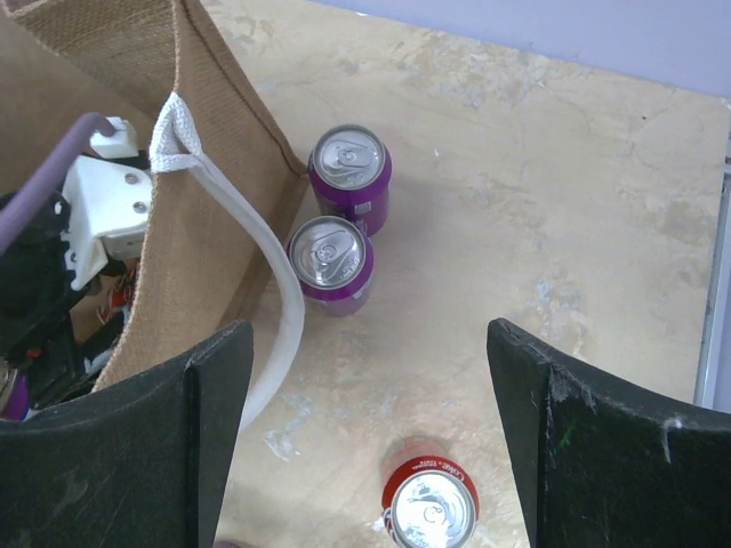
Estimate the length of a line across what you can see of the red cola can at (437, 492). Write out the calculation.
Real size ≈ 6.0 cm
Edges: (384, 492), (475, 492)
Apparent size = 475 - 384 = 91 px
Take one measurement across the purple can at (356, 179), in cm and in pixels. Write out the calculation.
Real size ≈ 6.0 cm
Edges: (309, 174), (389, 183)
Apparent size = sqrt((389 - 309)^2 + (183 - 174)^2) = 81 px
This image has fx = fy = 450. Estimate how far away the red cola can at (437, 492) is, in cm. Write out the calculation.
Distance from the camera = focal length * real size / apparent size = 450 * 6.0 / 91 = 29.7 cm
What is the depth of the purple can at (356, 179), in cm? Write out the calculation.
Distance from the camera = focal length * real size / apparent size = 450 * 6.0 / 81 = 33.3 cm
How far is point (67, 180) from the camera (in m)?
0.238
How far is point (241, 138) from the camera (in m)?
0.284
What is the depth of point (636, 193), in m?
0.447
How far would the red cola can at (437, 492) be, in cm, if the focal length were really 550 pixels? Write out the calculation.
Distance from the camera = focal length * real size / apparent size = 550 * 6.0 / 91 = 36.3 cm
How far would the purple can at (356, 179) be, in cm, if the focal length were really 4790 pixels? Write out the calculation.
Distance from the camera = focal length * real size / apparent size = 4790 * 6.0 / 81 = 354.8 cm
